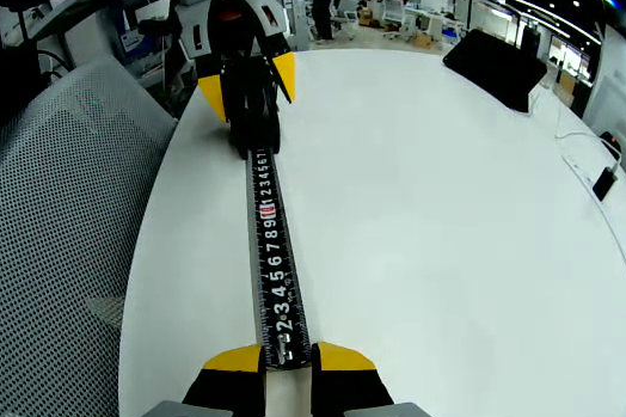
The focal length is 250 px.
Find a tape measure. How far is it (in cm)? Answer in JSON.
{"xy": [284, 339], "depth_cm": 11.7}
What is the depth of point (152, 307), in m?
0.150
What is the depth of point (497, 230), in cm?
15.6
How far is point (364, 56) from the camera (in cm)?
42.2
